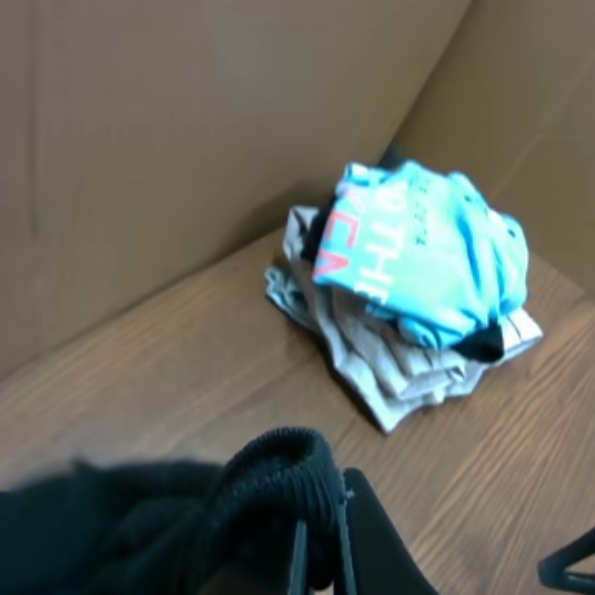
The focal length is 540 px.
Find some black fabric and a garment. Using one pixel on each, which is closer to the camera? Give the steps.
Black fabric: pixel (123, 529), depth ≈ 42.1 cm
Garment: pixel (420, 250), depth ≈ 53.7 cm
Comparison: 42.1 < 53.7
Answer: black fabric
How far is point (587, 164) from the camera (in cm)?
80.0
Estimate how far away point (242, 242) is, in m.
0.716
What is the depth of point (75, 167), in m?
0.384
